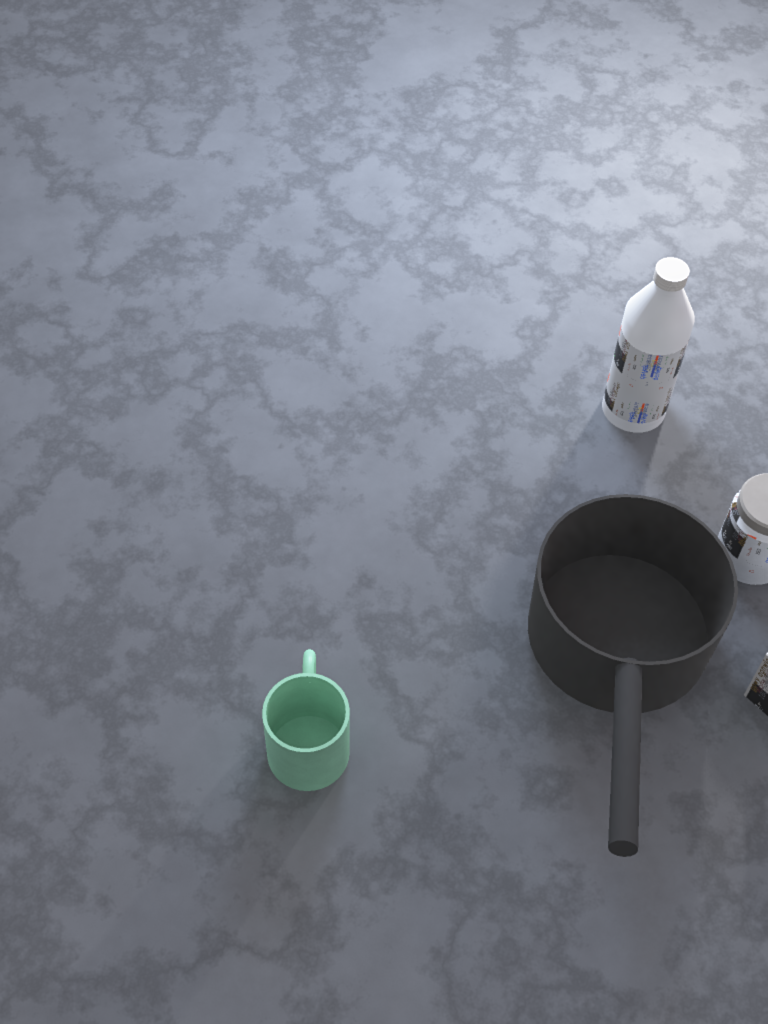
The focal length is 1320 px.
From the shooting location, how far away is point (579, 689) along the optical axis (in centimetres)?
114.2

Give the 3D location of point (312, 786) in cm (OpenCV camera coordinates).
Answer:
(-5.9, 22.8, 110.0)

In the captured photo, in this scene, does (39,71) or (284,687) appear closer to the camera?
(284,687)

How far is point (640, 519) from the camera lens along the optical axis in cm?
119.2

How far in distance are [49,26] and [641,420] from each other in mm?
936

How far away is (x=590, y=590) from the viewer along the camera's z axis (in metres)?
1.219

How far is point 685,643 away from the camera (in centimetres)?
119.0

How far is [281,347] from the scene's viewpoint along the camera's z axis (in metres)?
1.385

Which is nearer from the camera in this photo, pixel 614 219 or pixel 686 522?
pixel 686 522

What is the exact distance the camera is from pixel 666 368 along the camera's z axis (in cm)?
125.3

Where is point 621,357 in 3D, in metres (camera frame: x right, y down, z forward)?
(0.227, -0.148, 1.266)

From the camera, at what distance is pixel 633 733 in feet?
3.365

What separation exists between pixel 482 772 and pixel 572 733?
3.44 inches

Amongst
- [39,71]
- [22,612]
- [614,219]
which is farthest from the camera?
[39,71]

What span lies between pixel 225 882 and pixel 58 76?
3.423 ft

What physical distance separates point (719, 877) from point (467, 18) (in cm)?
114.4

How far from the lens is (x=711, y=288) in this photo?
1.447m
